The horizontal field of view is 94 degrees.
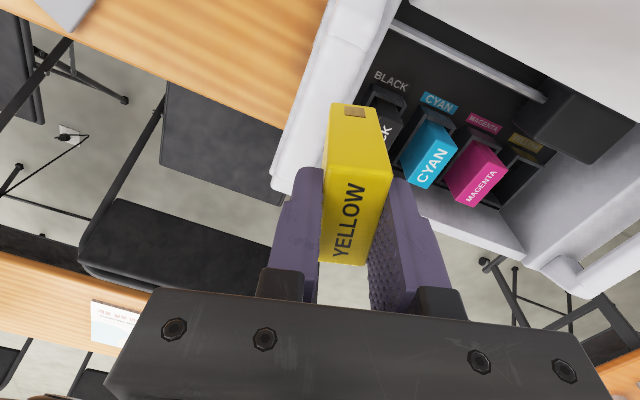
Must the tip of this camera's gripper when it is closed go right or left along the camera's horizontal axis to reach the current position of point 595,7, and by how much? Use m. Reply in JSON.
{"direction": "right", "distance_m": 0.073}

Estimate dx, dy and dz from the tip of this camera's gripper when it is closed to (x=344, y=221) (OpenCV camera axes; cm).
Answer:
(-0.2, 0.5, -1.4)

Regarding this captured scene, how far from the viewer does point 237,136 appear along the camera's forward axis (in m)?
0.834

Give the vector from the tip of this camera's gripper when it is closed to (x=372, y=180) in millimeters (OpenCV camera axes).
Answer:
(7, -10, -26)

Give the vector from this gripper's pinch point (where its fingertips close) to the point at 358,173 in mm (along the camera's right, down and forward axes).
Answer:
(2, -12, -27)

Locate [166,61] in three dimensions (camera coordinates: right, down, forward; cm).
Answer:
(-24.1, -21.8, 47.1)

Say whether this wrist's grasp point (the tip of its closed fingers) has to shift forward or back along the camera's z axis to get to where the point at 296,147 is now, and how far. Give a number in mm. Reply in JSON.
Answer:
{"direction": "forward", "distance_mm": 76}

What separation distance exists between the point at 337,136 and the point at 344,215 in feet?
0.106

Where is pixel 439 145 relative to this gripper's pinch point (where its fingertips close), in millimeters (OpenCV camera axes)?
(95, -52, 136)

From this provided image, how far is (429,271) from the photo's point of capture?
84 millimetres

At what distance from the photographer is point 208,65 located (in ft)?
1.547

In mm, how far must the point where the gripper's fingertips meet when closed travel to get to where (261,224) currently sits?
1556

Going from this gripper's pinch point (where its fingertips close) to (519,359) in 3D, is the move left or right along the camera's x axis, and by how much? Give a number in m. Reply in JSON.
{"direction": "right", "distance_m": 0.030}

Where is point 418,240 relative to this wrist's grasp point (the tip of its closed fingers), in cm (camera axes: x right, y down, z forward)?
(1.9, 1.0, -3.8)

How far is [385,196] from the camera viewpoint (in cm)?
10.9

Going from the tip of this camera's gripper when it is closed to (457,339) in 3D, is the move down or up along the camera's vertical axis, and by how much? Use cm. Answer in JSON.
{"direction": "down", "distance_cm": 2.7}

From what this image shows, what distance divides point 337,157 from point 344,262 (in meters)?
0.049

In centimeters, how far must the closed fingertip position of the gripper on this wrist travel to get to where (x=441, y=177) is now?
23.6

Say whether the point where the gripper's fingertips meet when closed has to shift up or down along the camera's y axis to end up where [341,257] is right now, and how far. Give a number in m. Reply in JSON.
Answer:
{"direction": "down", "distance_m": 0.022}
